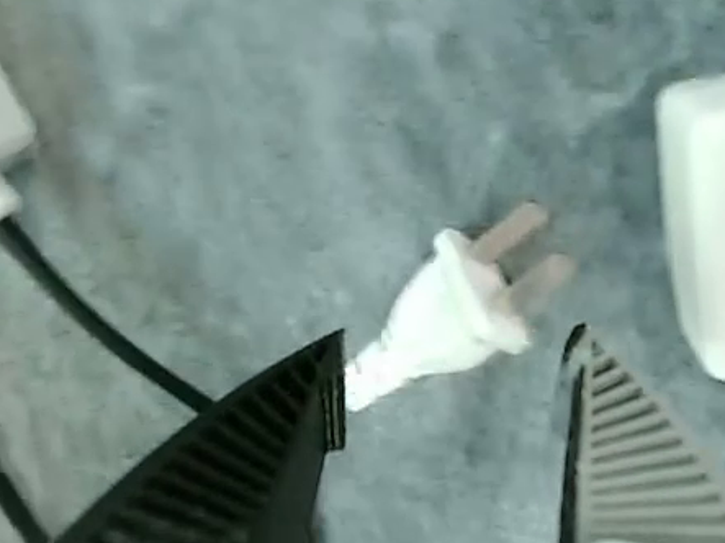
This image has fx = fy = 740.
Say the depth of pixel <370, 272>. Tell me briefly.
I'd say 144 millimeters.
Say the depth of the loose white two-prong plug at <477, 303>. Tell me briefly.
I'd say 127 millimeters.
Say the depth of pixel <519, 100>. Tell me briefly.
I'd say 125 millimeters.
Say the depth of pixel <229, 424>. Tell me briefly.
I'd say 105 millimeters.
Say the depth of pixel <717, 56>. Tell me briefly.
I'd say 118 millimeters.
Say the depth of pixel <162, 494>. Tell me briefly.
I'd say 91 millimeters.
